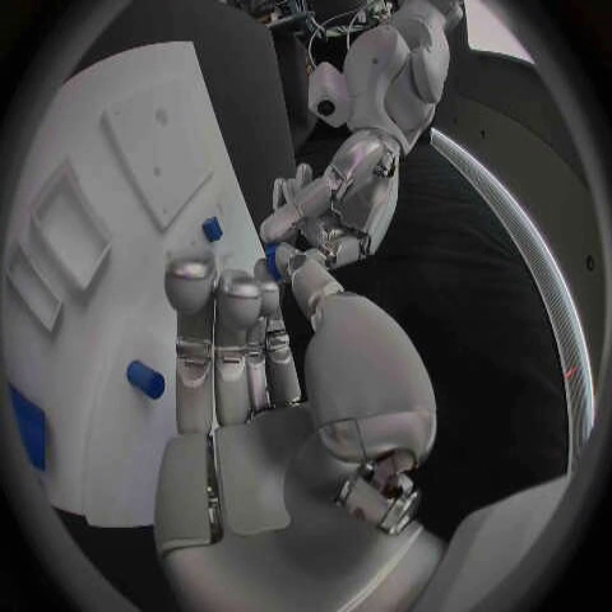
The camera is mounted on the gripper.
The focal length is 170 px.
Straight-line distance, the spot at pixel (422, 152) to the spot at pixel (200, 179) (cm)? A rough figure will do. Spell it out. Two hundred forty-one centimetres
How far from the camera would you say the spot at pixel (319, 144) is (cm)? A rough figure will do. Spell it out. One hundred sixty-five centimetres
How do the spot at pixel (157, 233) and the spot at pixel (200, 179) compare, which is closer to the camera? The spot at pixel (157, 233)
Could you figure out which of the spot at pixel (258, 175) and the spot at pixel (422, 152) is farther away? The spot at pixel (422, 152)
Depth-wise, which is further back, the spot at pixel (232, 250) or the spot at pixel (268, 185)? The spot at pixel (268, 185)
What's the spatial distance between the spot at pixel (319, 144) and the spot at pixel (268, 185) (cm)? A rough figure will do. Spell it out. One hundred eighty-one centimetres
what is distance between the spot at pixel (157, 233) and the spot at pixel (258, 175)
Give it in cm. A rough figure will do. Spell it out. Twenty-six centimetres
